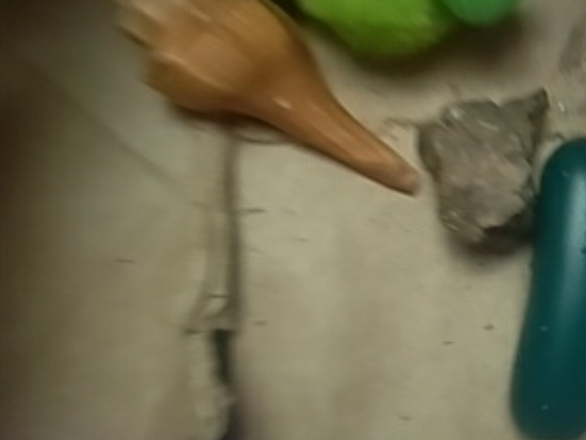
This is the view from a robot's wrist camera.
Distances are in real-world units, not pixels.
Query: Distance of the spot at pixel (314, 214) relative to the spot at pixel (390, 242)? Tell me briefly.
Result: approx 2.1 centimetres
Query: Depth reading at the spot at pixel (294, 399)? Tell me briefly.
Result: About 17.3 centimetres.
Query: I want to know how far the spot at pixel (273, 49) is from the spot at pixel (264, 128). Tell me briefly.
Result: Around 2.4 centimetres, point to point.
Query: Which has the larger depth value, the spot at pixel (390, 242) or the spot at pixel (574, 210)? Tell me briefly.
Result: Looks like the spot at pixel (390, 242).
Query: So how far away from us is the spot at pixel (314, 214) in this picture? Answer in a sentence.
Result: It's roughly 18.0 centimetres from the lens.
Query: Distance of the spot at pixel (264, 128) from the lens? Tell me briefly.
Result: Looks like 18.2 centimetres.
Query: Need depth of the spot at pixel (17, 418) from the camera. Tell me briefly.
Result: Somewhere near 17.9 centimetres.
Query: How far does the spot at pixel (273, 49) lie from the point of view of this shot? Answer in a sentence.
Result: Its depth is about 16.5 centimetres.
